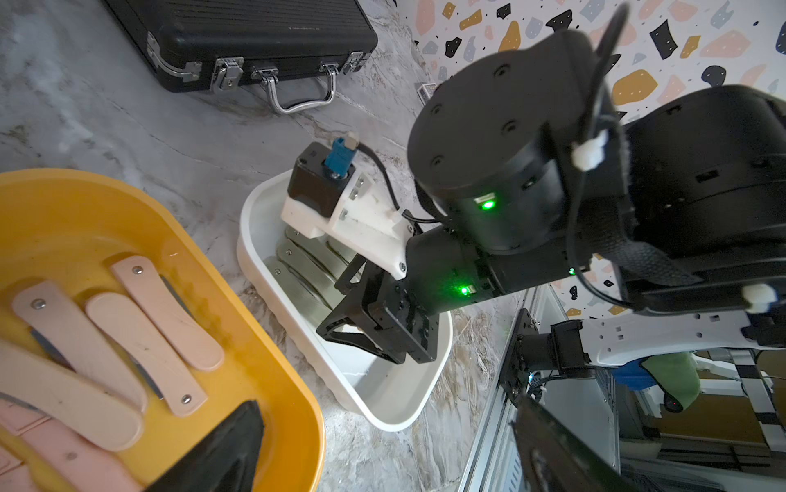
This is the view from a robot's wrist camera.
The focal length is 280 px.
Which is farther from the fingertips of the gripper in this image, the mustard-yellow tub at pixel (306, 408) or the black briefcase?
The black briefcase

The black briefcase stays put; if you carried the white tub at pixel (396, 421) there, would you move it right or left across the image?
Left

